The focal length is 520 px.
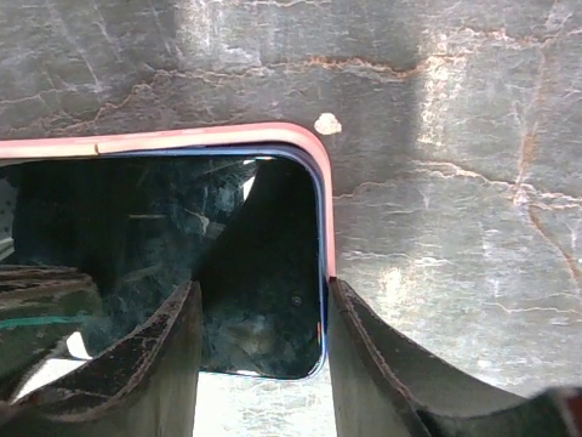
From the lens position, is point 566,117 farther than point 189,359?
Yes

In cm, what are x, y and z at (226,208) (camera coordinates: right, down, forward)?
(-1.8, -0.3, 14.4)

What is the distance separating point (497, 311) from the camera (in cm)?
16.2

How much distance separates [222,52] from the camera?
0.459 ft

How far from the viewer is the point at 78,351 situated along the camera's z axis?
0.172 m

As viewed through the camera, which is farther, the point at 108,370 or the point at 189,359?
the point at 189,359

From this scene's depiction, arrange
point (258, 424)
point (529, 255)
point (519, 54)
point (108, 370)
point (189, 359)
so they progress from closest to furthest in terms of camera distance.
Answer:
point (108, 370) < point (189, 359) < point (519, 54) < point (529, 255) < point (258, 424)

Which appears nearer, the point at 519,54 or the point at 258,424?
the point at 519,54

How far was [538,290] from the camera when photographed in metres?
0.158

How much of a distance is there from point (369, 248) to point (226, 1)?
80mm

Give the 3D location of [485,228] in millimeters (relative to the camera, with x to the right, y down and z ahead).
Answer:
(56, 3, 152)

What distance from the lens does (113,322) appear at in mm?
165

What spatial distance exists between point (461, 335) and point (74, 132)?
5.30 inches

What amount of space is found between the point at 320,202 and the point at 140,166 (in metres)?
0.051

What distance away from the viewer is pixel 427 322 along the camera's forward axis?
166mm

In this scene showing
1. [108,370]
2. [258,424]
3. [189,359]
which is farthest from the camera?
[258,424]

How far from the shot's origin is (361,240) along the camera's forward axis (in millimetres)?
157

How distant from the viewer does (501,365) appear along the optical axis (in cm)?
17.0

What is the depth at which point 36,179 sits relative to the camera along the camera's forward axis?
0.490ft

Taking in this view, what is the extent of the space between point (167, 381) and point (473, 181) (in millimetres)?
100

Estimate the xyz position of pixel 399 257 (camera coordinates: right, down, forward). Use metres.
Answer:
(0.032, 0.012, 0.158)

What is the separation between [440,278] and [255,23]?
9.1 cm

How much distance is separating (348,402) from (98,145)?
0.095 meters
